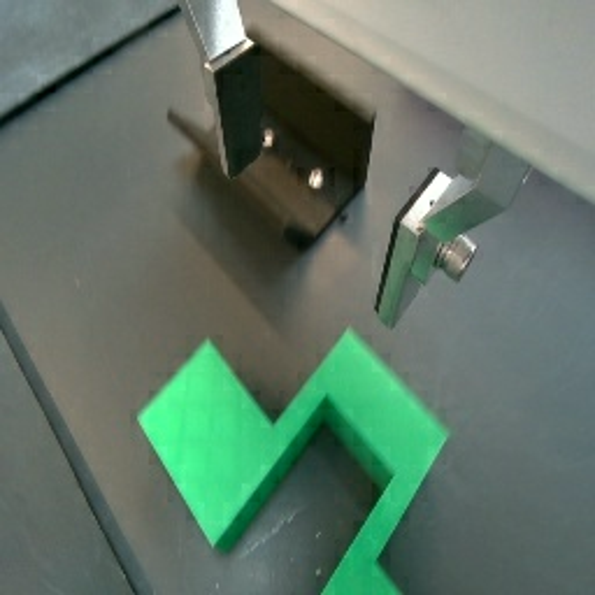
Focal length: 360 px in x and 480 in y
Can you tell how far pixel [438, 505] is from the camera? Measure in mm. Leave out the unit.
182

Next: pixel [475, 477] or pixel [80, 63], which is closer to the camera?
pixel [475, 477]

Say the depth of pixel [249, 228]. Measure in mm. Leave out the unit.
259

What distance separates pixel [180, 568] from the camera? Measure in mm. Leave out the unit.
175

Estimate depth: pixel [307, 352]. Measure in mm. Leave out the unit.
219

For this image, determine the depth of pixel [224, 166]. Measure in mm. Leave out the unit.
173

